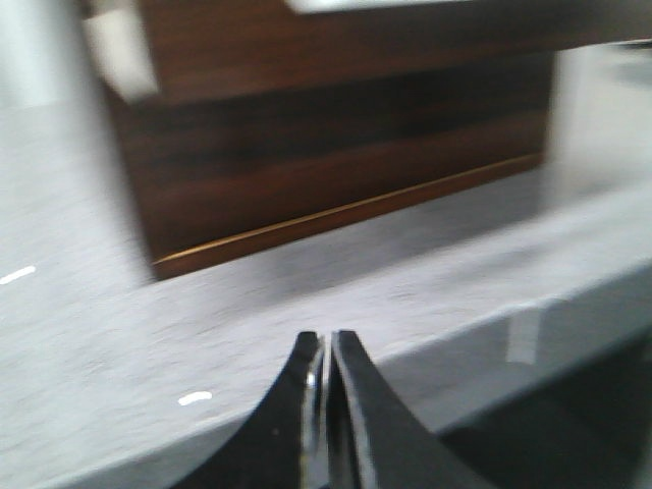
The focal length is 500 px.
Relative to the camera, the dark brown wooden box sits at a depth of 27.9 centimetres.
